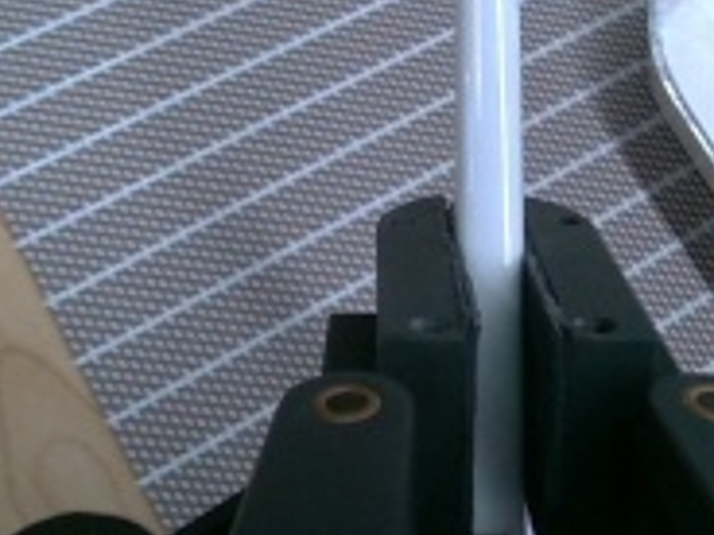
Compute the depth of the thin white stick near [486, 48] in camera coordinates. Report lengths in inches. Answer: Roughly 3.7 inches.
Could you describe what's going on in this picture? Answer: A dark two-fingered gripper is holding a smooth, pale rod upright between its jaws. Below it is a brownish-grey woven surface with light stripes, with a light wooden surface at the lower left. Part of a pale, shiny-rimmed object shows at the upper right.
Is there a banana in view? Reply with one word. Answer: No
From this vantage point, how far off is pixel [324, 215]? Report lengths in inches. Answer: Roughly 6.7 inches.
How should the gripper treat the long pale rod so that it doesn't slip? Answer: Keep a firm, even squeeze on both sides of the rod and move it smoothly.
